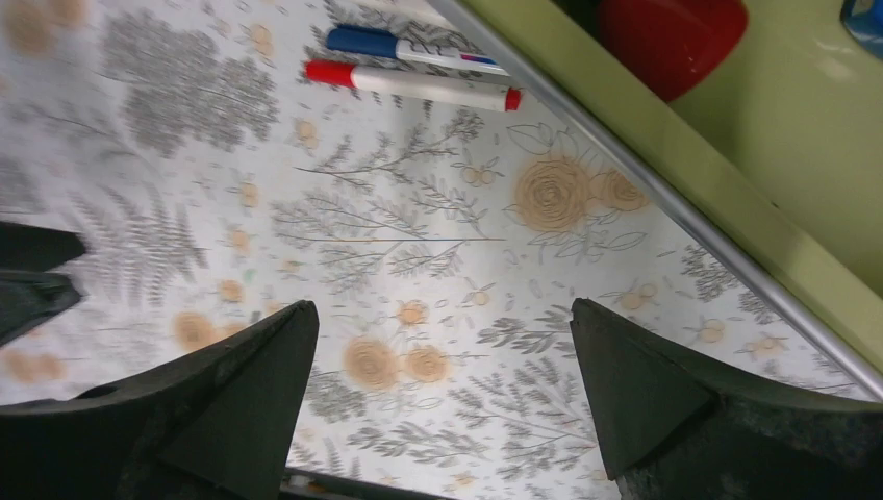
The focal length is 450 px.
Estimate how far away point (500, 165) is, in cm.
25.6
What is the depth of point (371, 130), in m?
0.267
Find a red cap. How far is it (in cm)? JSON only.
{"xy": [326, 72], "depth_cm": 25.4}
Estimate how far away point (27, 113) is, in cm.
32.3
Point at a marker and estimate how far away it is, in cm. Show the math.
Position in the image: (498, 98)
Opposite edges: (305, 69), (520, 101)
Span in pixels = sqrt((520 - 305)^2 + (101 - 69)^2) = 217 px
Actual span: about 12.3 cm
Depth = focal length * actual span / span in pixels = 450 * 12.3 / 217 = 25.5 cm
